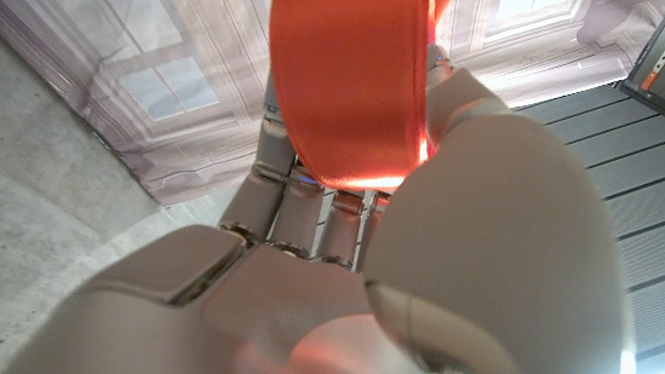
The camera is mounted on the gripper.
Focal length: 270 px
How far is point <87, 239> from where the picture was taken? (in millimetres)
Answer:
About 675 mm.
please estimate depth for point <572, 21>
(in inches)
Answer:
About 26.8 in.
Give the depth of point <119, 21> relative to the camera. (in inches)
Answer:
About 23.2 in.
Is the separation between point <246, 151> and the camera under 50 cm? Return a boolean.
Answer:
False
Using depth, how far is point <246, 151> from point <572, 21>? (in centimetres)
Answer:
About 95.7 cm.
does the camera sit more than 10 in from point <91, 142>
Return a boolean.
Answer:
True
